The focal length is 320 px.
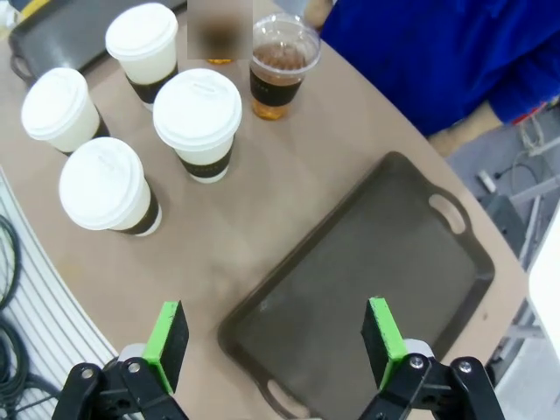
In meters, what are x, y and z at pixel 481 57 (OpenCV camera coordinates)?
(0.320, -0.256, 0.386)

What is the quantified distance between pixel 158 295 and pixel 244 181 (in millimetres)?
200

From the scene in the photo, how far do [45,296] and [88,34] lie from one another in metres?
0.520

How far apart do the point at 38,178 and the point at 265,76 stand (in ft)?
1.278

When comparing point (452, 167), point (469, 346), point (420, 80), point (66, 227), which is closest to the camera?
point (66, 227)

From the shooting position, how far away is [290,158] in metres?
0.467

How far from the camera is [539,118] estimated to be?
1854 millimetres

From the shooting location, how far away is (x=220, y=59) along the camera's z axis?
1.473 feet

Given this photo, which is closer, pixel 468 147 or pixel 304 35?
pixel 304 35

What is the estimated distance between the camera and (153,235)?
416mm

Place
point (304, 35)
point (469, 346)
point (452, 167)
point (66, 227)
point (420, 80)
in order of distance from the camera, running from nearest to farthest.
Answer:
point (304, 35)
point (66, 227)
point (469, 346)
point (420, 80)
point (452, 167)

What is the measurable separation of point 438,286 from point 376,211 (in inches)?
6.38

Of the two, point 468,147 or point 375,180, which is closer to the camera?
point 375,180

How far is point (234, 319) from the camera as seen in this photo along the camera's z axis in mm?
395

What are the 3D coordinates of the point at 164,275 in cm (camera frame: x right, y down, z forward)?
(-15.8, 7.7, 40.8)

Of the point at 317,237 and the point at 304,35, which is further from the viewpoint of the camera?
the point at 317,237

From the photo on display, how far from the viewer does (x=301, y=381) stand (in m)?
0.401

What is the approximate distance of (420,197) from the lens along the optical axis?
1.586 feet

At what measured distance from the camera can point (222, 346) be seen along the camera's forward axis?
0.375m

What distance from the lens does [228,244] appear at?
0.429m

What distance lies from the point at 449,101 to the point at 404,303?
14.66 inches

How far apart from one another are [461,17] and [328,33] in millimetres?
305

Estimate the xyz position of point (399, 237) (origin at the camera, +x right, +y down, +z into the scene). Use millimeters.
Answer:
(183, 29, 465)
